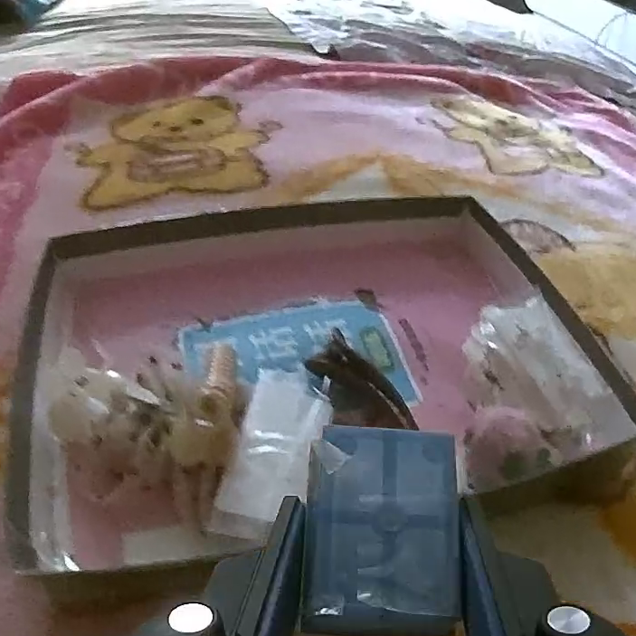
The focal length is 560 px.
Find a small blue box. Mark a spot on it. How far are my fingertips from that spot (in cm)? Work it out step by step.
Where the fingertips would meet: pixel (376, 527), depth ≈ 13.1 cm
Small blue box: pixel (384, 565), depth ≈ 9.9 cm
Forward = object depth − fingertip depth = 9.9 − 13.1 = -3.2 cm
Right of the fingertips ≈ 0.2 cm
Down from the fingertips ≈ -0.1 cm
Distance = √(forward² + right² + down²) = √((-3.2)² + 0.2² + (-0.1)²) = 3.2 cm
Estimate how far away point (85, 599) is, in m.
0.19
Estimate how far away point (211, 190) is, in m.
0.42
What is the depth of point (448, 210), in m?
0.40
